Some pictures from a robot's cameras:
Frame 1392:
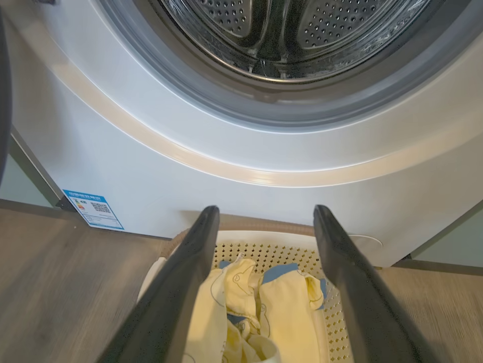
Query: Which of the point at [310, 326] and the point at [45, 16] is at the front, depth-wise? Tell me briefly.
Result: The point at [45, 16] is in front.
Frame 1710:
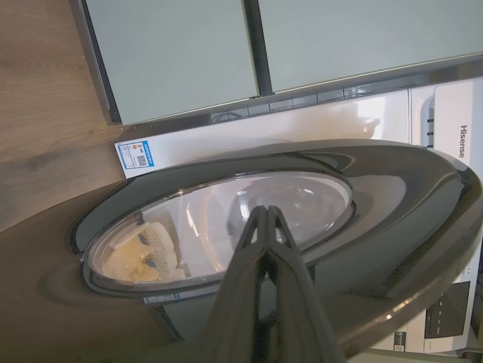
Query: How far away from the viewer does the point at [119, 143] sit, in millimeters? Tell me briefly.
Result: About 684 millimeters from the camera.
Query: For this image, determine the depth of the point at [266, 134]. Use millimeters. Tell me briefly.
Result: I'd estimate 494 millimeters.
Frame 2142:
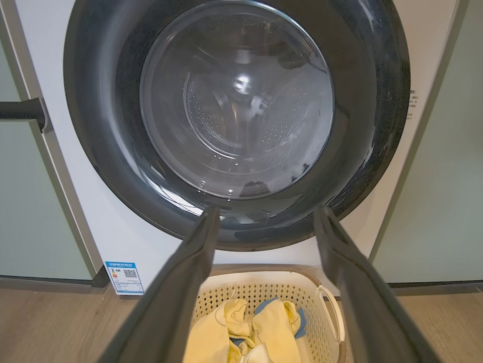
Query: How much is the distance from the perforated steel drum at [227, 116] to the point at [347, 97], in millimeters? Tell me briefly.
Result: Roughly 189 millimeters.
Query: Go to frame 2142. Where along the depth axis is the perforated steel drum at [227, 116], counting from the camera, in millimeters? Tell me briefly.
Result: It's about 408 millimeters away.
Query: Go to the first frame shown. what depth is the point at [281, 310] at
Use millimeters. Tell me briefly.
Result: Looks like 348 millimeters.
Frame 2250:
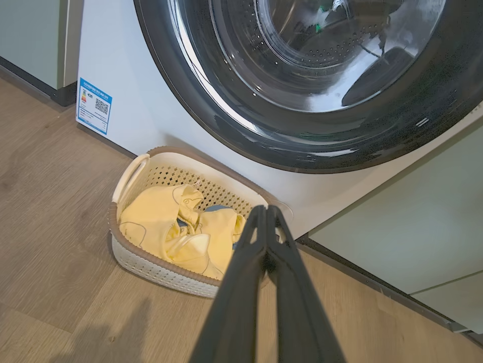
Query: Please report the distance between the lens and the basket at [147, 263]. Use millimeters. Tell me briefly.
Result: Roughly 394 millimeters from the viewpoint.
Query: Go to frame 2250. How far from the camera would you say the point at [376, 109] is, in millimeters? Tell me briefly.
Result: Maybe 340 millimeters.
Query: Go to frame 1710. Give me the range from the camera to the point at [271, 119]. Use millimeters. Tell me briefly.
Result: Approximately 481 millimeters.
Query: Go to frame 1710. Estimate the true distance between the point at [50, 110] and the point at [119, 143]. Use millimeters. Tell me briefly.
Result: About 161 millimeters apart.
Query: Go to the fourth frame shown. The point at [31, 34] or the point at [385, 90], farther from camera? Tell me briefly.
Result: The point at [31, 34] is further.
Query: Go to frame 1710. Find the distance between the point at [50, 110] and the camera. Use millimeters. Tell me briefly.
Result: I'd estimate 597 millimeters.
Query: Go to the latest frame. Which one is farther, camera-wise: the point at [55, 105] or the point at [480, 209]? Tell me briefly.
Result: Probably the point at [55, 105].
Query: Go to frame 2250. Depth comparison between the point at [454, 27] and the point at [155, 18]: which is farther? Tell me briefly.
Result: I think the point at [155, 18].
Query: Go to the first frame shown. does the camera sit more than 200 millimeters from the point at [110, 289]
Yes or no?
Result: Yes.
